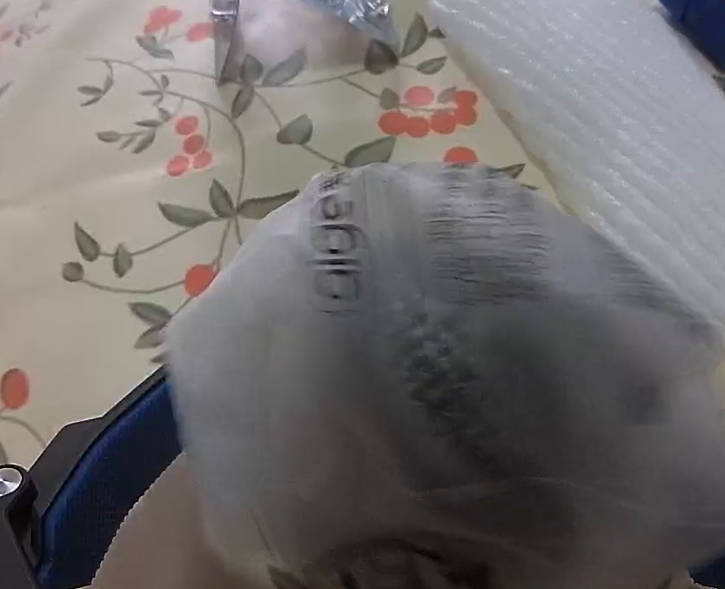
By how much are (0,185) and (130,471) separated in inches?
4.70

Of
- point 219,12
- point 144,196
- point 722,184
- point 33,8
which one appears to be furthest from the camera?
point 33,8

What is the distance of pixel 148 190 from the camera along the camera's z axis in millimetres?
142

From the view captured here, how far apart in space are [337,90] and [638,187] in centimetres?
8.9

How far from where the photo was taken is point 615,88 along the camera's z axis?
0.124m

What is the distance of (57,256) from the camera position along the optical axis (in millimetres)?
137

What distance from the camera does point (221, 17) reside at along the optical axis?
16.2cm

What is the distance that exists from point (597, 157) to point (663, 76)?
0.038 m

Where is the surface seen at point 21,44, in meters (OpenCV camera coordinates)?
(-0.147, -0.099, 0.175)

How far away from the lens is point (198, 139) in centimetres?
14.6

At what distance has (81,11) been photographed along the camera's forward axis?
177mm

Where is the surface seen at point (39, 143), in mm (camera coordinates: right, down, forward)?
(-111, -47, 153)

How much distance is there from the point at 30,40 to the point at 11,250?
103mm

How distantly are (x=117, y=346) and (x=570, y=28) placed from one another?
151mm

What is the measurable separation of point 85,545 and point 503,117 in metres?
0.143

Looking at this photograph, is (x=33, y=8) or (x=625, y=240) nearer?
(x=625, y=240)

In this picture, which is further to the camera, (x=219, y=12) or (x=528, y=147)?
(x=219, y=12)

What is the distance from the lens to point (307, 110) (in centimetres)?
14.7

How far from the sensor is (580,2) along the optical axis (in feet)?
0.438

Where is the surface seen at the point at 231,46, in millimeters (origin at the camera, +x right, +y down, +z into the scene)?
(-44, -80, 159)

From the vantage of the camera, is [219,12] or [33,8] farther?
[33,8]

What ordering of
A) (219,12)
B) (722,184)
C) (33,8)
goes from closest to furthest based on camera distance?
(722,184)
(219,12)
(33,8)

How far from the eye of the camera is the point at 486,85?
0.145 m
